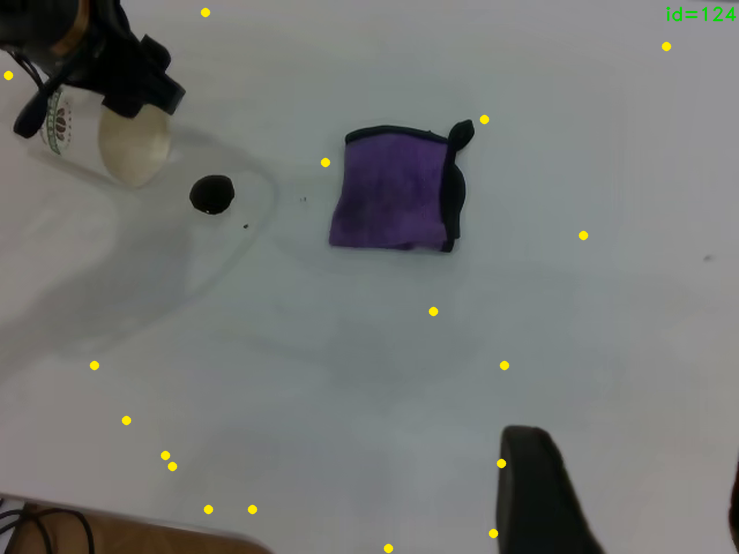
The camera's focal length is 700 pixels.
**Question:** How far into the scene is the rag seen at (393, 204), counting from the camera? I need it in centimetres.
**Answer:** 57.9 cm

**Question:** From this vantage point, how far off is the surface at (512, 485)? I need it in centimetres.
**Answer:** 10.0 cm

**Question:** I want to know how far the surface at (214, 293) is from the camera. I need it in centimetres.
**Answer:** 55.8 cm

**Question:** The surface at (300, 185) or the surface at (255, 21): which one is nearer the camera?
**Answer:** the surface at (300, 185)

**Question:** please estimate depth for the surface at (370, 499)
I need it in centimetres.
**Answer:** 46.9 cm

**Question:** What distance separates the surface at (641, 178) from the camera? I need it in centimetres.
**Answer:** 59.6 cm

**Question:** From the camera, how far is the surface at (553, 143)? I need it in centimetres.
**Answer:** 62.0 cm

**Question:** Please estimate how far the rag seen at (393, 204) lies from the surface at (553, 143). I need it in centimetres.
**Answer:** 15.9 cm

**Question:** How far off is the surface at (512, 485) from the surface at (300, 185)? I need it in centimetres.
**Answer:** 52.8 cm

